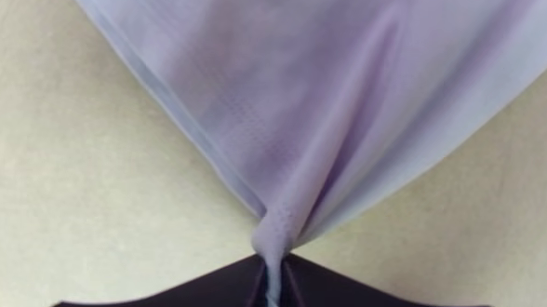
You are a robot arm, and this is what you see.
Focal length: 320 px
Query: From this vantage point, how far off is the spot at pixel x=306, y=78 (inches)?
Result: approximately 4.6 in
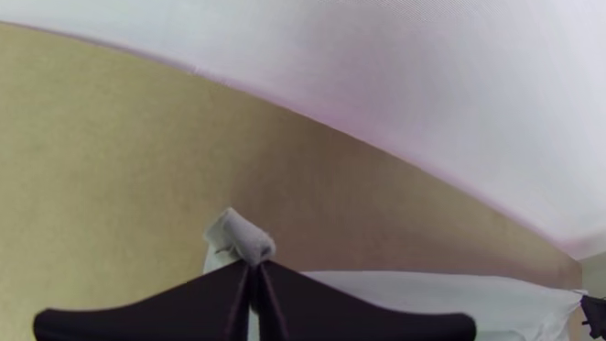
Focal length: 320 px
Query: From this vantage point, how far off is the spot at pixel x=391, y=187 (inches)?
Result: approximately 9.3 in
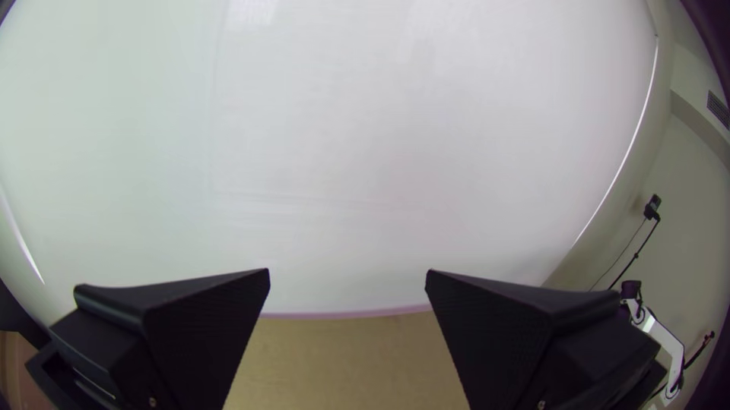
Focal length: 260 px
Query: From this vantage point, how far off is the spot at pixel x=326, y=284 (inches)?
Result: approximately 19.3 in
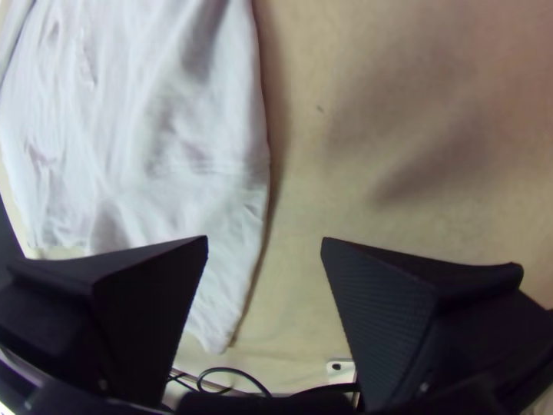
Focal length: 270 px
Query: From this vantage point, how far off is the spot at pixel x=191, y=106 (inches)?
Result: approximately 5.2 in
